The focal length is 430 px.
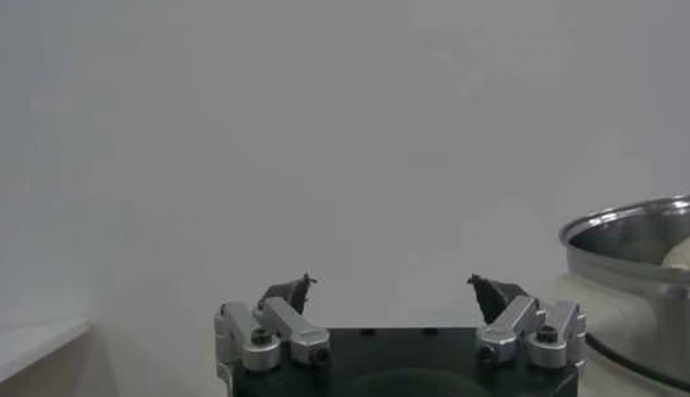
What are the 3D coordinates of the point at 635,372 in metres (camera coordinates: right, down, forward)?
(0.191, 0.114, 0.274)

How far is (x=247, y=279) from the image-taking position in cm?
64.1

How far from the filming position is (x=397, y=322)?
64.5 centimetres

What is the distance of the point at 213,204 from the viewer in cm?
62.6

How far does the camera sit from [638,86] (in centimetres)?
57.7

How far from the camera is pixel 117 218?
2.080ft

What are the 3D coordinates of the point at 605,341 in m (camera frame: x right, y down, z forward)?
(0.177, 0.097, 0.284)

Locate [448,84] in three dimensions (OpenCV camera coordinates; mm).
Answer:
(145, -158, 590)

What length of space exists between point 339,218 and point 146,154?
0.938 feet

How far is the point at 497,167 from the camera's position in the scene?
60.4 centimetres

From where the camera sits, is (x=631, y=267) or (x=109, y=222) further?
(x=109, y=222)

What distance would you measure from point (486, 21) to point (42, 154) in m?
0.65

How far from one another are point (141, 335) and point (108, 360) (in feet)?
0.21

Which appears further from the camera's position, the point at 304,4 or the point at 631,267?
the point at 304,4

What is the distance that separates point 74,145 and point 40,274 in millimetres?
197

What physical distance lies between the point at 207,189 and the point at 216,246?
82mm

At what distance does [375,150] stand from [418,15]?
0.636ft

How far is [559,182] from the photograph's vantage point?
603 millimetres

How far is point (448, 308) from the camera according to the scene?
638 millimetres

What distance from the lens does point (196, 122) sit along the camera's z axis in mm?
610
